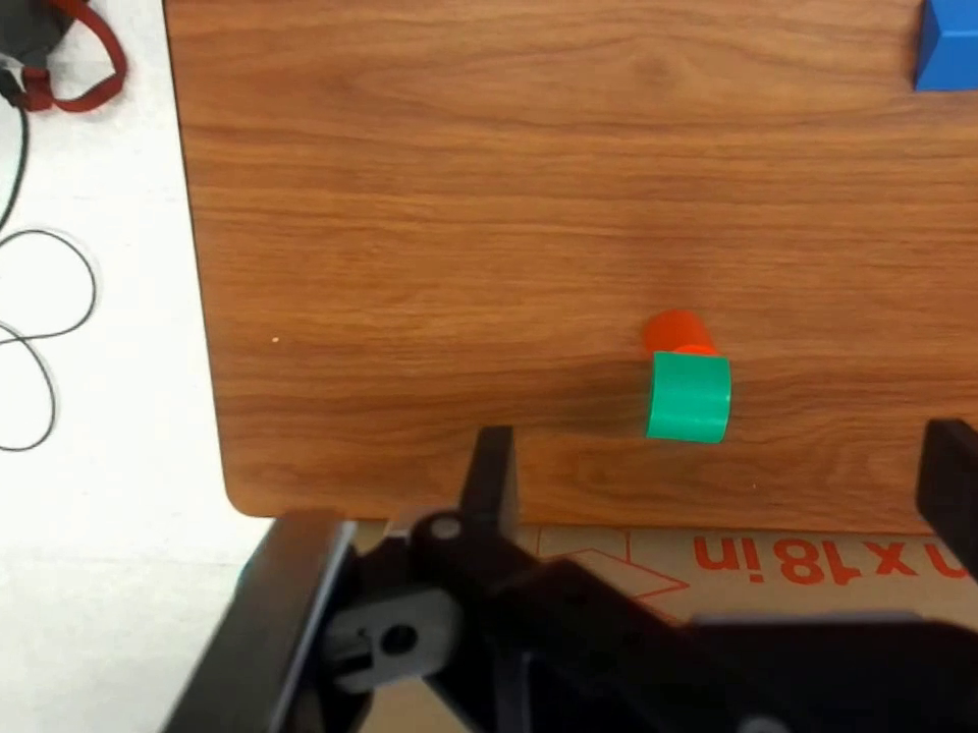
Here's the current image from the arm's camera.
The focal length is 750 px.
Edge to edge, the green block spans 29 mm.
From the lens, the blue wedge is about 300 mm away.
The image puts the orange cylinder at a depth of 324 mm.
The distance separating the orange cylinder near (677, 333) and the blue wedge near (963, 43) is roughly 162 mm.
